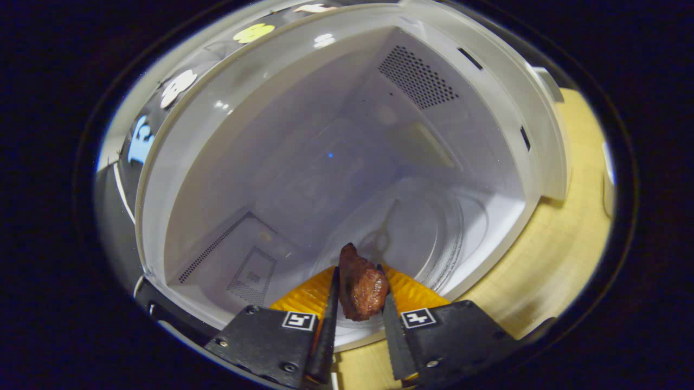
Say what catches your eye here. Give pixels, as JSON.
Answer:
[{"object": "glass turntable", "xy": [412, 238]}, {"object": "open microwave", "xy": [347, 162]}, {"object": "wooden table", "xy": [564, 244]}]

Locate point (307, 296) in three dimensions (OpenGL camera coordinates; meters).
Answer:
(-0.027, -0.069, -0.091)

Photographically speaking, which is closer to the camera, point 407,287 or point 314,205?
point 407,287

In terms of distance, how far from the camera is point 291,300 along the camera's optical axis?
0.274ft

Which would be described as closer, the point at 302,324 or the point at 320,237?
the point at 302,324

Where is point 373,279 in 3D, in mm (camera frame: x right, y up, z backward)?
(16, -61, -104)

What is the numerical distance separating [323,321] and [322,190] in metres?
0.292

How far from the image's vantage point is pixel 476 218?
0.143 meters

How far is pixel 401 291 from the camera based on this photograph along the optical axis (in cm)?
9.3

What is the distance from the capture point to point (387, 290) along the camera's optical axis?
98 mm

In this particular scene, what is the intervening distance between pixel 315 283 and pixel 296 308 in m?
0.034

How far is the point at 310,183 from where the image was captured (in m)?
0.331

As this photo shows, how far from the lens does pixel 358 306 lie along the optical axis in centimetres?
9.3

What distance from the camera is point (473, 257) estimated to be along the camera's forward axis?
0.117m

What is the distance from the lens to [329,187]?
34.2cm

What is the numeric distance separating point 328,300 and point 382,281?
1.51 inches

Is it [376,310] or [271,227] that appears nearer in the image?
[376,310]

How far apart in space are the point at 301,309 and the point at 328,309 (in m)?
0.015
